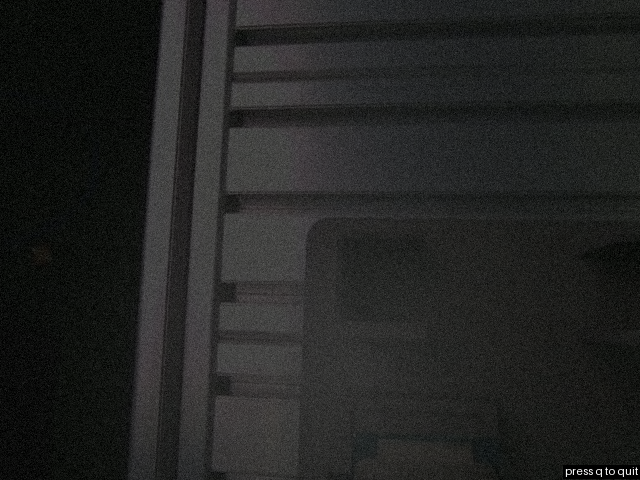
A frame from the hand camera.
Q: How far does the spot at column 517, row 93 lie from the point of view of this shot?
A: ~20.6 cm
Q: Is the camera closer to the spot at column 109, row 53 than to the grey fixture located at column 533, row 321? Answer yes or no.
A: no
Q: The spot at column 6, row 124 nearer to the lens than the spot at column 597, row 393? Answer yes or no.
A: no
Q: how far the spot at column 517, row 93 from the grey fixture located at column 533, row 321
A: ~9.6 cm
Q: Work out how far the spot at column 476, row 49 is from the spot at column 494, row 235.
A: ~8.1 cm
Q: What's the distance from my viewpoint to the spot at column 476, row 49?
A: ~20.9 cm
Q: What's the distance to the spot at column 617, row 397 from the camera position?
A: ~18.8 cm
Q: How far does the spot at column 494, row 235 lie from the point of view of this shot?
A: ~19.6 cm
